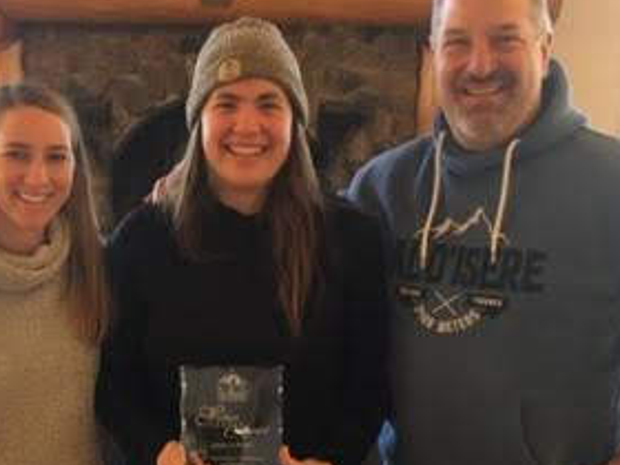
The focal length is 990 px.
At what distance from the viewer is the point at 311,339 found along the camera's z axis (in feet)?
4.25

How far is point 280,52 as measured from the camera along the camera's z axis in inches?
53.4

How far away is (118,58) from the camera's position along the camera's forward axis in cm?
495

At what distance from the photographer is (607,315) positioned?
130 cm

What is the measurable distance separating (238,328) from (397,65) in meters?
3.88

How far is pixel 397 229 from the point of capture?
1.41 m

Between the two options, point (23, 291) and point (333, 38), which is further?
point (333, 38)

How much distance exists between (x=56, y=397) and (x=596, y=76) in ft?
15.1

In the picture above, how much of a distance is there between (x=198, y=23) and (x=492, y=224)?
367 centimetres

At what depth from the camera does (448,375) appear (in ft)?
4.34

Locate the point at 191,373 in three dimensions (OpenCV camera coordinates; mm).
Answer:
(-149, 176, 1225)

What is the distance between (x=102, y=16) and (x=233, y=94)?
3.59 metres

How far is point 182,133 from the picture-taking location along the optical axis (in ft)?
16.4

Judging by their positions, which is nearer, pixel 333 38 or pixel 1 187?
pixel 1 187

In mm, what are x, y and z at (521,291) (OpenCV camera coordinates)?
(271, 77, 1299)

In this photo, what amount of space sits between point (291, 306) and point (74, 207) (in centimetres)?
35

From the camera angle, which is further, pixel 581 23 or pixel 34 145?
pixel 581 23

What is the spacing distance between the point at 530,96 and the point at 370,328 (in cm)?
37

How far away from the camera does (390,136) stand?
16.6ft

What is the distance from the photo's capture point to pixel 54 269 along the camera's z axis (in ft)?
4.28

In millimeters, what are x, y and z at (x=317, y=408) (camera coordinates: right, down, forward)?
(10, 235, 1311)
